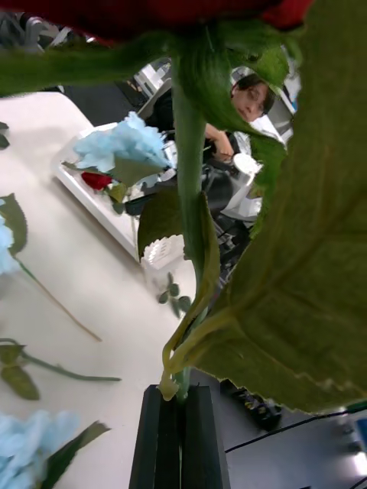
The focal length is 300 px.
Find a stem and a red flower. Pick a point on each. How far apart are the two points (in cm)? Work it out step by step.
Stem: pixel (46, 365), depth ≈ 41.0 cm
Red flower: pixel (97, 182), depth ≈ 72.3 cm
Difference across the image ≈ 31.8 cm
Depth difference = 72.3 - 41.0 = 31.3 cm
Straight-line distance = √(difference across the image² + depth difference²) = √(31.8² + 31.3²) = 44.6 cm
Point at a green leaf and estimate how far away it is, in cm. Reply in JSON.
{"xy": [21, 383], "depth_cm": 36.5}
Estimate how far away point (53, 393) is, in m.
0.397
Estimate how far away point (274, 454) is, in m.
2.182
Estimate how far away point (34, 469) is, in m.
0.270
